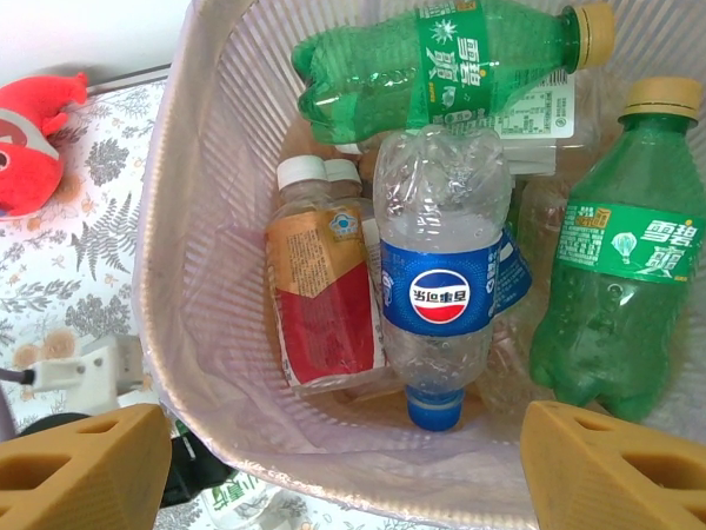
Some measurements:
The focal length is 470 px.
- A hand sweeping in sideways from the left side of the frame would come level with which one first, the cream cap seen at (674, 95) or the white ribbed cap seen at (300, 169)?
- the white ribbed cap
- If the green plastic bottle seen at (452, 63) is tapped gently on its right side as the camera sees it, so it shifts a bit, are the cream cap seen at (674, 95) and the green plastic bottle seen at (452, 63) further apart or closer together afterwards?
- further apart
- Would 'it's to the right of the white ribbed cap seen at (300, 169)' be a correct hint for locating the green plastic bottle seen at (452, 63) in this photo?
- yes
